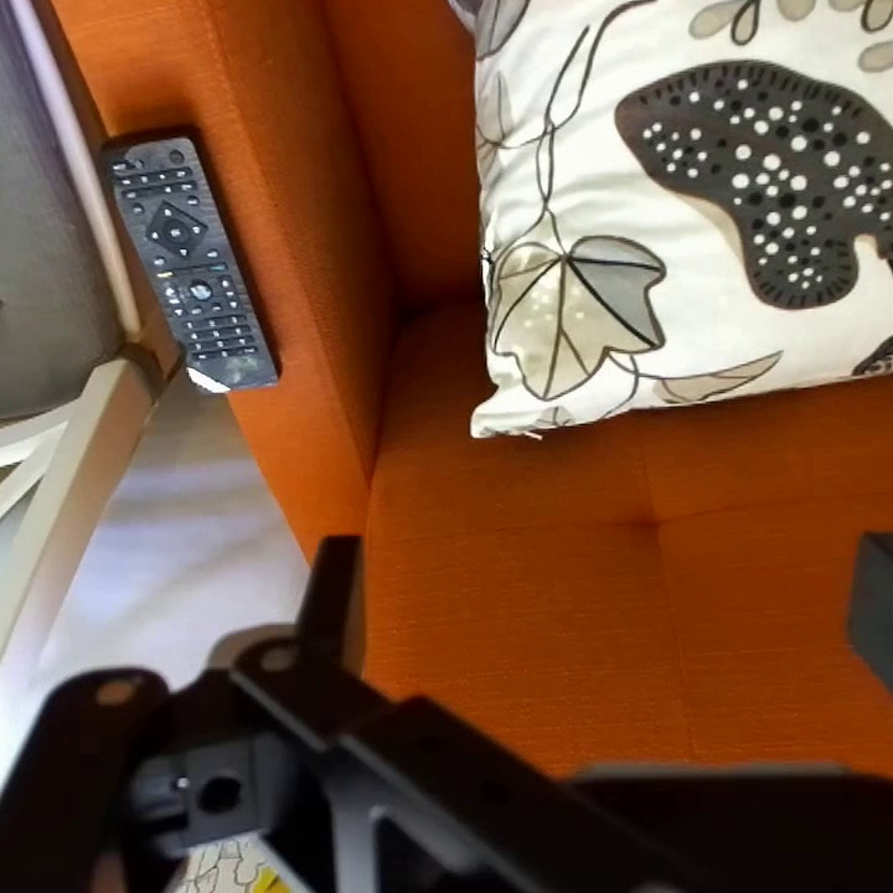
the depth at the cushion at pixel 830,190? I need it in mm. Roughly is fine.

460 millimetres

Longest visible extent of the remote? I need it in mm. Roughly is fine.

158 millimetres

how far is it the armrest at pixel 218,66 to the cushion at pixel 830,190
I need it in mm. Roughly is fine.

319 millimetres

